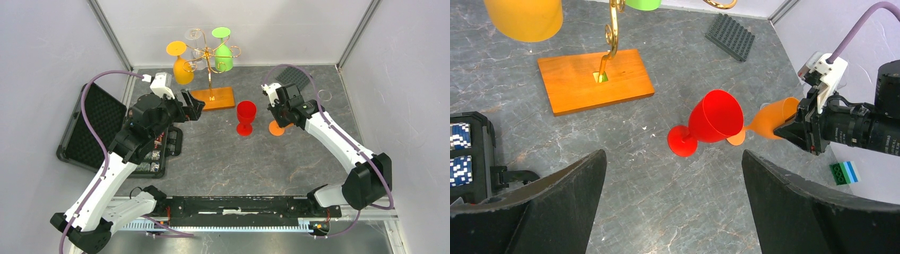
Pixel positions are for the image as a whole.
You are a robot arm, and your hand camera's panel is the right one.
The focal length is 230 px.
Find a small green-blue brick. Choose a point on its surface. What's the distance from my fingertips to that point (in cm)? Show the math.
Where the fingertips would meet: pixel (675, 156), depth ≈ 14.9 cm
Small green-blue brick: pixel (844, 172), depth ≈ 67.4 cm
Forward = object depth - fingertip depth = 67.4 - 14.9 = 52.5 cm
Right of the fingertips ≈ 49.5 cm
Down from the fingertips ≈ 11.4 cm
Straight-line distance = √(forward² + right² + down²) = √(52.5² + 49.5² + 11.4²) = 73.1 cm
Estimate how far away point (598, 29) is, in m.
0.54
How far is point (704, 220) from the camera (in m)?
0.48
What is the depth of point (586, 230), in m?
0.12
